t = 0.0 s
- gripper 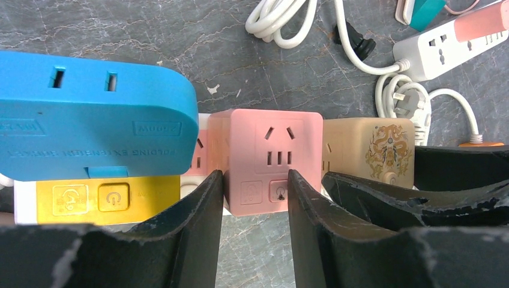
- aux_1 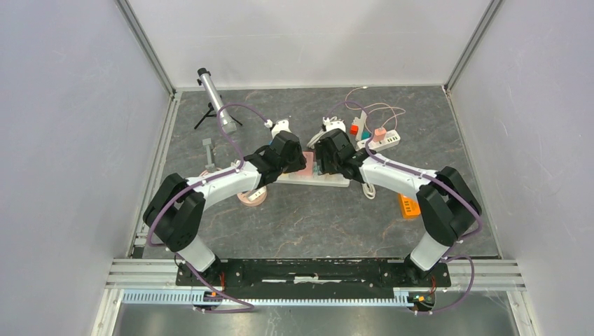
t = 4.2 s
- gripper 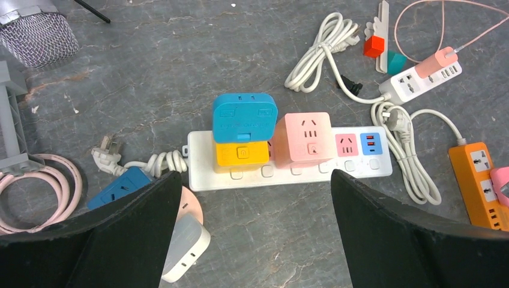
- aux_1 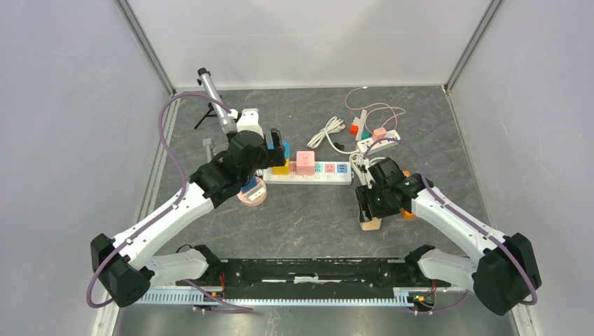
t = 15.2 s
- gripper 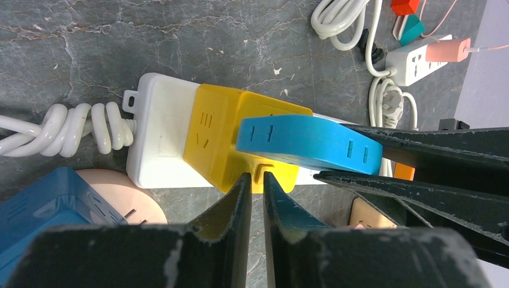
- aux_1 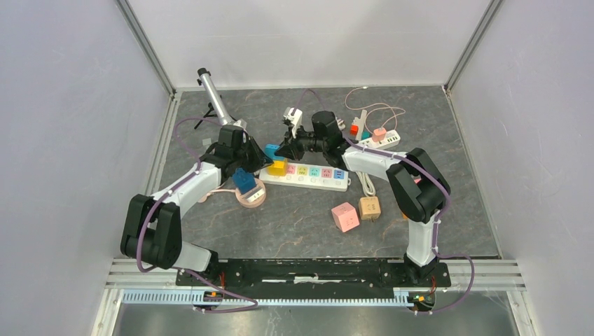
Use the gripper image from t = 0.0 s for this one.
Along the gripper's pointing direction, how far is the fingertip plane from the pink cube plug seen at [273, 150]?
1.0 centimetres
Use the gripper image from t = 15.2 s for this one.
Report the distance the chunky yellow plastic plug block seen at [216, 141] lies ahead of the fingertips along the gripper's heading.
1.7 centimetres
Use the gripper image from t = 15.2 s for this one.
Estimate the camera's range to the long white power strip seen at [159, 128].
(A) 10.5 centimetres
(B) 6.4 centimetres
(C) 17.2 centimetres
(C) 17.2 centimetres
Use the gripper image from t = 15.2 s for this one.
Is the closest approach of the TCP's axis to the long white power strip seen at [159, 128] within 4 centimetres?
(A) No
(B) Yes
(A) No
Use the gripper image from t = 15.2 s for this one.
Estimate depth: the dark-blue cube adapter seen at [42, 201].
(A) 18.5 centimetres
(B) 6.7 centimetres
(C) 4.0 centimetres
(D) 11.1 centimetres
(D) 11.1 centimetres
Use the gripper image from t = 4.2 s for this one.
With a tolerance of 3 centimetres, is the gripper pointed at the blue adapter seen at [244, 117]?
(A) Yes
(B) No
(B) No
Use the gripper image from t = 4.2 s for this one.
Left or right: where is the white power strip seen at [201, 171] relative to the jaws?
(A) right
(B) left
(B) left
